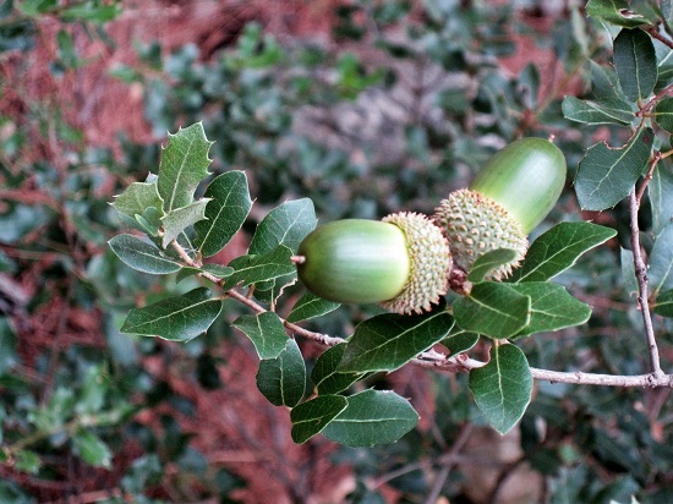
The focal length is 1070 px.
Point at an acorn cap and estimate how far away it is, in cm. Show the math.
Position in the image: (421, 264)
Opposite edges: (420, 312), (421, 214)
Size in the image = √((421 - 420)² + (312 - 214)²) = 98 px
Real size ≈ 1.7 cm
Distance from the camera = focal length · real size / size in the image = 1070 · 1.7 / 98 = 18.6 cm
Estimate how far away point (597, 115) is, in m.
0.213
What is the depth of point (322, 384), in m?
0.210
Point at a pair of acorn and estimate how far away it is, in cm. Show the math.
Position in the image: (438, 239)
Opposite edges: (311, 290), (565, 170)
Size in the image = √((565 - 311)² + (290 - 170)²) = 281 px
Real size ≈ 5.1 cm
Distance from the camera = focal length · real size / size in the image = 1070 · 5.1 / 281 = 19.4 cm
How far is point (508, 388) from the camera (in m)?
0.190
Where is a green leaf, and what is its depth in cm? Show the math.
Position in the image: (393, 340)
Opposite edges: (339, 365), (452, 318)
Size in the image = √((452 - 339)² + (365 - 318)²) = 122 px
Real size ≈ 2.2 cm
Distance from the camera = focal length · real size / size in the image = 1070 · 2.2 / 122 = 19.3 cm
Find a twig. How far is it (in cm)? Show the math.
Position in the image: (644, 284)
Opposite edges: (632, 191), (656, 377)
Size in the image = √((656 - 632)² + (377 - 191)²) = 188 px
Real size ≈ 3.6 cm
Distance from the camera = focal length · real size / size in the image = 1070 · 3.6 / 188 = 20.5 cm
